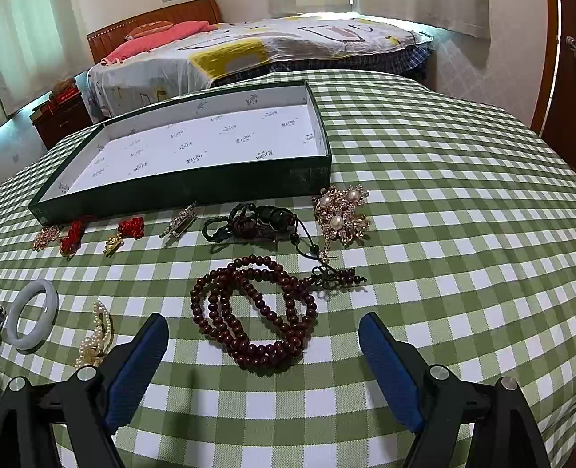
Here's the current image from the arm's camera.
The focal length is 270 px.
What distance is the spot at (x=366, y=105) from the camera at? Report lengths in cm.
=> 35.2 cm.
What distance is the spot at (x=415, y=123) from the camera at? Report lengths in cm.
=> 30.9 cm.
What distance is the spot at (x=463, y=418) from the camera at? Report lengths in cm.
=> 5.4 cm.
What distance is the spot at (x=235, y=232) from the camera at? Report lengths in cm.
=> 18.7 cm.
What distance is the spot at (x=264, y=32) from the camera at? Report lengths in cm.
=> 79.7 cm.
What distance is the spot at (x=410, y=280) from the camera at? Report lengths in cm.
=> 15.7 cm.
